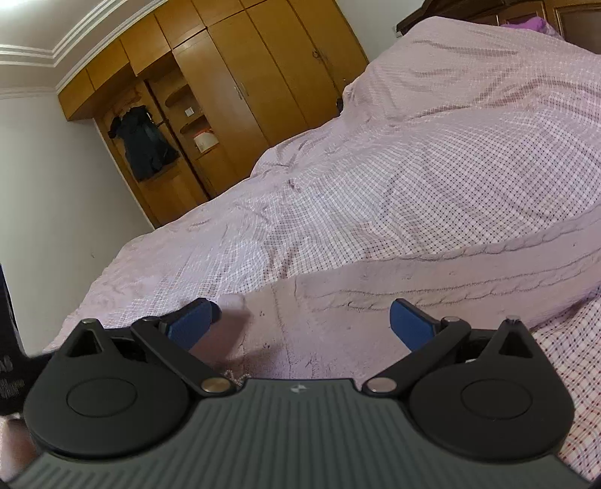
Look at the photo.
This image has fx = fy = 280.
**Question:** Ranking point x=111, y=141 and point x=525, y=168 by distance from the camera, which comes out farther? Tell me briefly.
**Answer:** Point x=111, y=141.

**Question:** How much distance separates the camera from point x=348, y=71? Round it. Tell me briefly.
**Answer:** The depth is 251 centimetres.

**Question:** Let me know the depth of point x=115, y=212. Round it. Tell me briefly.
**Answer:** 292 centimetres.

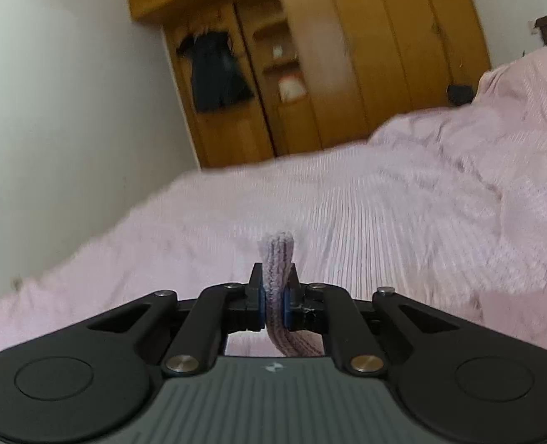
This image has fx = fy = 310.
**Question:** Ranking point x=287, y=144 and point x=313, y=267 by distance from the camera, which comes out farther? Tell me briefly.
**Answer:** Point x=287, y=144.

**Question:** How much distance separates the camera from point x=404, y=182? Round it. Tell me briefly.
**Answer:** The depth is 71 centimetres.

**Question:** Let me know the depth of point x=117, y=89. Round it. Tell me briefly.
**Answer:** 246 centimetres.

